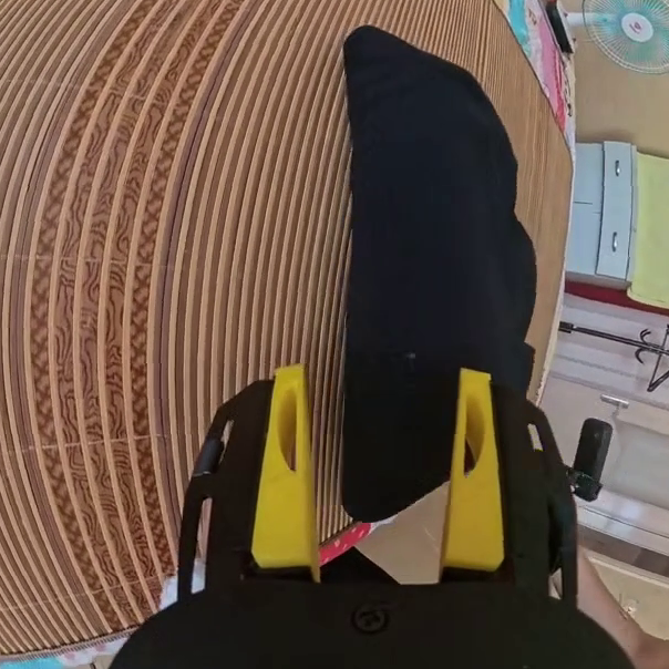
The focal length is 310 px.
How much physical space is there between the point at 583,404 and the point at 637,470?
712 millimetres

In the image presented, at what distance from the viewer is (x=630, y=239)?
1264 mm

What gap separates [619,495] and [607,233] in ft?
6.47

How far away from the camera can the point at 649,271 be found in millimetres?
1242

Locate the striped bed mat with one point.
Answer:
(126, 275)

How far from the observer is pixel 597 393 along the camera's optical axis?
1.71 m

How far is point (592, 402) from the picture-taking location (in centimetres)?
173.5

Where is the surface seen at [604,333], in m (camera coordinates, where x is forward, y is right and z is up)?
(1.621, 1.829, 0.060)

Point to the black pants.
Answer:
(431, 264)

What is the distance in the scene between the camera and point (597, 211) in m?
1.41

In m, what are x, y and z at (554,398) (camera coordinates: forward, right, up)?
(1.955, 1.669, -0.456)

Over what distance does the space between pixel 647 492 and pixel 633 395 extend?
81.4cm

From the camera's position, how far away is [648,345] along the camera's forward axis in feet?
4.49

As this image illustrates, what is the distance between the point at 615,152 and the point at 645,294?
96.8 centimetres

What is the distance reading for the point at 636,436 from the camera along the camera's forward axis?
1468mm

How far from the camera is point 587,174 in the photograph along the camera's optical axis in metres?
1.45
